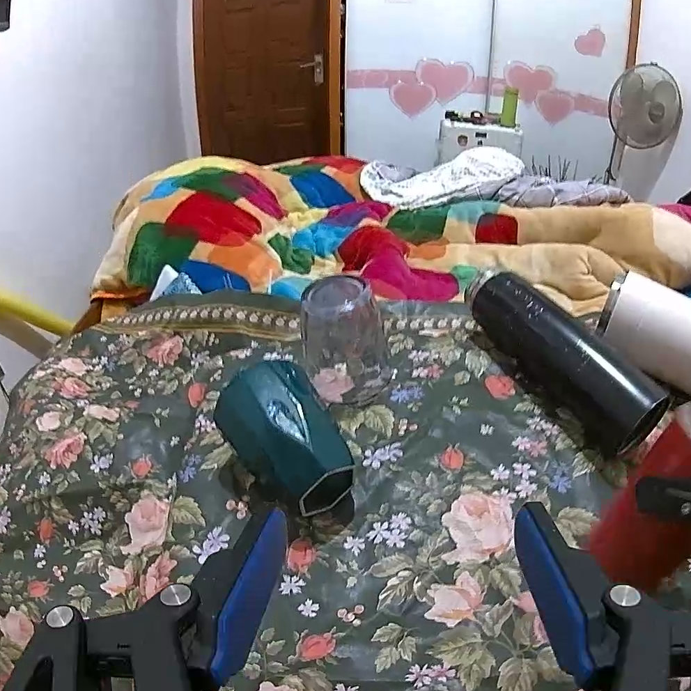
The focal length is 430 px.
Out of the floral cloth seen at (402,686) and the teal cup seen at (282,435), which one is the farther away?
the teal cup
